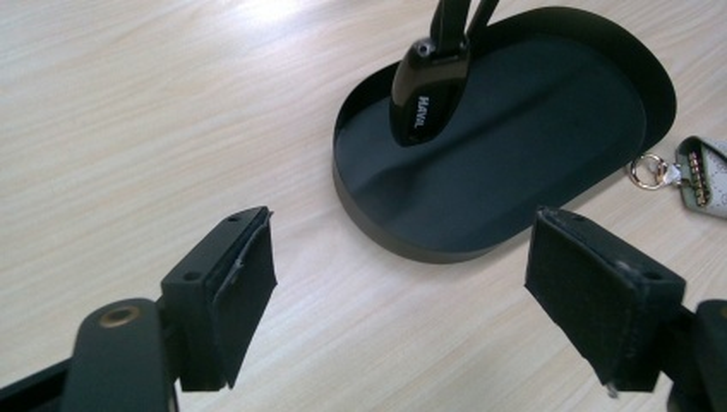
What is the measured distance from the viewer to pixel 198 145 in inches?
10.69

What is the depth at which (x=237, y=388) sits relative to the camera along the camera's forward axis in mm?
211

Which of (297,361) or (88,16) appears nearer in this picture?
(297,361)

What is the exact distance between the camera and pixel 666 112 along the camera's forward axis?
30.2 cm

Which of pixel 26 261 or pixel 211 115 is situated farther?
pixel 211 115

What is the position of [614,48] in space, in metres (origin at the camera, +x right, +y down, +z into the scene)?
(0.227, -0.142, 0.333)

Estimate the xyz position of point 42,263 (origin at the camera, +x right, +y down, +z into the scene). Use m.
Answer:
(-0.199, 0.035, 0.228)

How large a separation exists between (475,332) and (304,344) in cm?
10.8

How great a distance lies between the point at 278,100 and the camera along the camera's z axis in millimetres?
294

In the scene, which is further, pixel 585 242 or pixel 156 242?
pixel 156 242

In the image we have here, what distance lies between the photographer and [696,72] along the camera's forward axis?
35.5 cm

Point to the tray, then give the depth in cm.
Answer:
(530, 146), 29.7 cm

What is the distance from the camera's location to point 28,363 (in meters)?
0.21

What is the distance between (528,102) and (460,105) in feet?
0.20

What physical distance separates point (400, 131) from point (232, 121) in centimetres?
14.1

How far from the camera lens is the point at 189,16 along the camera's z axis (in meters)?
0.32

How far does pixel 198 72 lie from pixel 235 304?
0.28 m

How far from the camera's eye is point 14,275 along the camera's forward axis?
22.4cm
